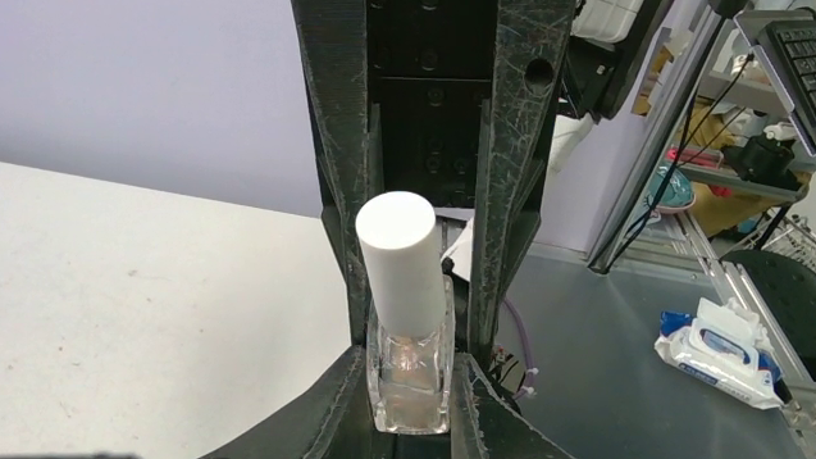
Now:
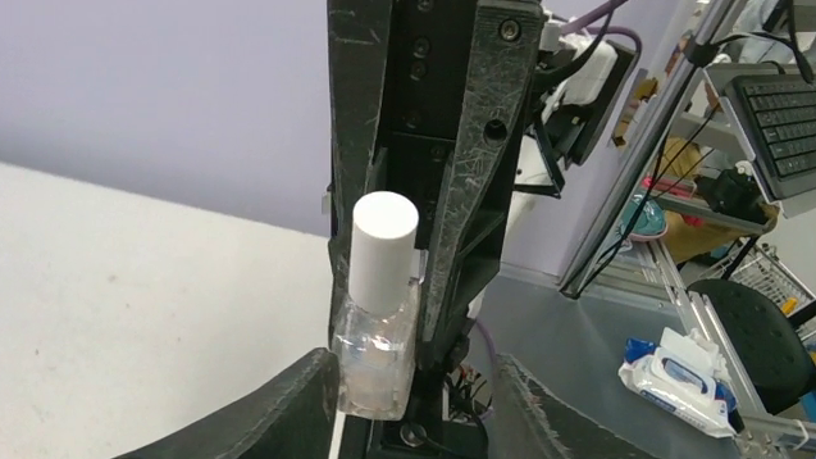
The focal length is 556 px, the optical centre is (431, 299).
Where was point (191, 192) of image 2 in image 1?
[207, 185]
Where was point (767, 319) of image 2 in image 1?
[807, 288]
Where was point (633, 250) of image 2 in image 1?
[661, 222]
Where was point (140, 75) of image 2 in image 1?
[149, 66]
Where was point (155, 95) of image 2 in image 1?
[166, 87]
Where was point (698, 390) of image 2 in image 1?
[740, 361]
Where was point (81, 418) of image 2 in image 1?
[107, 413]
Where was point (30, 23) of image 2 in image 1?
[37, 21]
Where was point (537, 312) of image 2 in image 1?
[565, 288]
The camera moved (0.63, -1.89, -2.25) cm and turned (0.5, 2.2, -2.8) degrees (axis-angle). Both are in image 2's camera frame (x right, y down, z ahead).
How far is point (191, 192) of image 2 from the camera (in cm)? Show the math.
Same point in image 1: (207, 185)
Lens distortion: small
Without the rotation = (207, 185) rotated by (-0.5, -2.2, 2.8) degrees = (188, 177)
Shift in y = 177 - 192 = -15 px
Pixels from centre = 177 - 299 = -122 px
Depth = (focal length * move down - pixels from centre * move ahead) / shift = (556 * (-1.89) - (-122) * (-2.25)) / (-15) = (-1050.84 - 274.5) / (-15) = -1325.34 / (-15) = 88.4 cm
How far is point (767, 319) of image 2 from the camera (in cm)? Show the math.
Same point in image 1: (807, 288)
Lens distortion: small
Without the rotation = (807, 288) rotated by (-0.5, -2.2, 2.8) degrees = (777, 310)
Shift in x = 777 - 767 = 10 px
Pixels from centre = 777 - 431 = 346 px
Depth = (focal length * move right - pixels from centre * move ahead) / shift = (556 * 0.63 - 346 * (-2.25)) / 10 = (350.28 - (-778.5)) / 10 = 1128.78 / 10 = 112.9 cm
